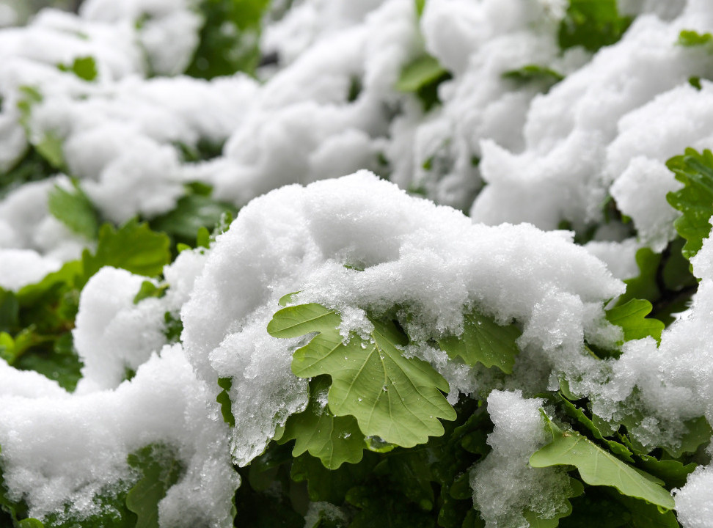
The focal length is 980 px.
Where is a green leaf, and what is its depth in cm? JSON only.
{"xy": [367, 375], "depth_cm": 41.4}
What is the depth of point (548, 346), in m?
0.45
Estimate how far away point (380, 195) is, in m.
0.47
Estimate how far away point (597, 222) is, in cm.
59.4
